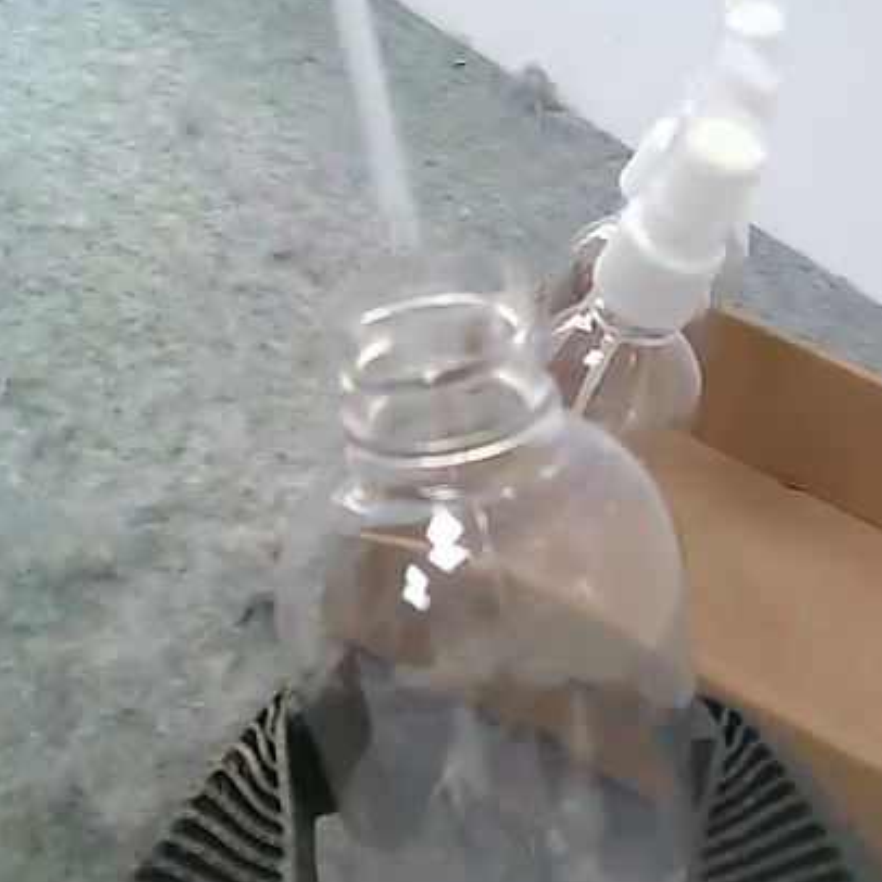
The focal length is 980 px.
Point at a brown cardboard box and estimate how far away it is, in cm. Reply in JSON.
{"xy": [846, 511], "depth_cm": 35.2}
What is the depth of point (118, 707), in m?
0.23
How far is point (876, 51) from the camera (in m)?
0.45
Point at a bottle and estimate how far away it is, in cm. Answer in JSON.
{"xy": [624, 363], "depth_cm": 21.3}
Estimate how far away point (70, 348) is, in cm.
31.4
